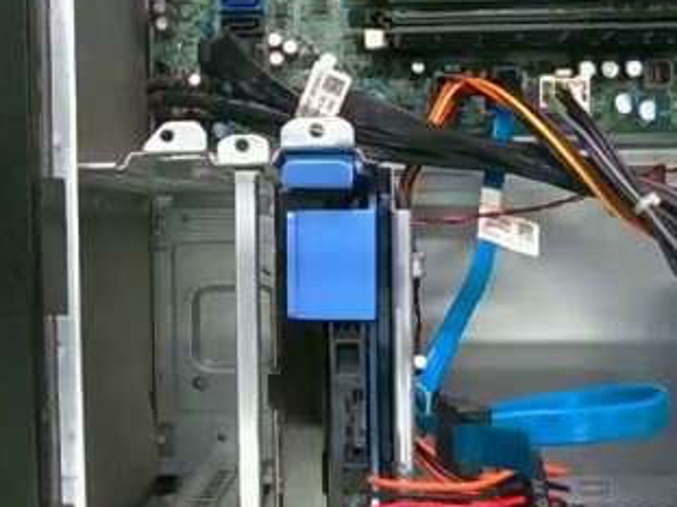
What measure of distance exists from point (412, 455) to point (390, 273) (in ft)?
0.15

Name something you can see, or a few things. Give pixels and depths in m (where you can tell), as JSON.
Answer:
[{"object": "blue SATA cable", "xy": [547, 423]}, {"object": "drive cage", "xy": [199, 386], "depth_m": 0.365}, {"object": "disk", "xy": [362, 427], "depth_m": 0.214}]

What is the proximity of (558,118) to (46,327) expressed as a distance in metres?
0.19

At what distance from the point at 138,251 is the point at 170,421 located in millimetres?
77

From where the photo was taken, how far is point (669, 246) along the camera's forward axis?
0.927 feet

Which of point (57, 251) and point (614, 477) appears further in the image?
point (614, 477)

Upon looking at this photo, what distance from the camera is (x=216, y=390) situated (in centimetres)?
36.4

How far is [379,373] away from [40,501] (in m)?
0.09

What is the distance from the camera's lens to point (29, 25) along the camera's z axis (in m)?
0.19

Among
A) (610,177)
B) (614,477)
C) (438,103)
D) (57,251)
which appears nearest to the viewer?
(57,251)

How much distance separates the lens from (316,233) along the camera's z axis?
20.7 cm

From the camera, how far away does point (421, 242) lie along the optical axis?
0.36 meters

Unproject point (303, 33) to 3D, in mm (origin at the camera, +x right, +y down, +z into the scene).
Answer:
(-14, -87, 345)

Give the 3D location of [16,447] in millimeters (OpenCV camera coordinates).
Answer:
(-73, 44, 195)

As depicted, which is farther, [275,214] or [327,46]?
[327,46]

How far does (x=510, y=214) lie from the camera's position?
30.3cm

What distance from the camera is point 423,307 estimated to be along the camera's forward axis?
1.189 ft

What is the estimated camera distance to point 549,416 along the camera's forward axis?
233mm
